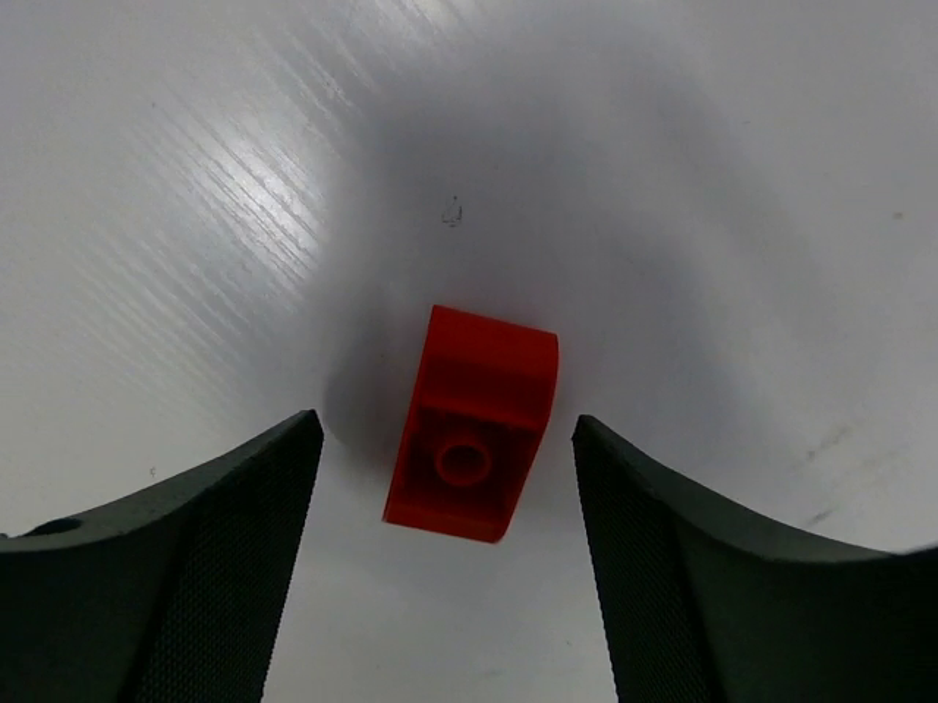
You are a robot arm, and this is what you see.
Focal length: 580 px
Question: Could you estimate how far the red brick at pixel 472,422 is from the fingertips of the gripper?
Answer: About 0.014 m.

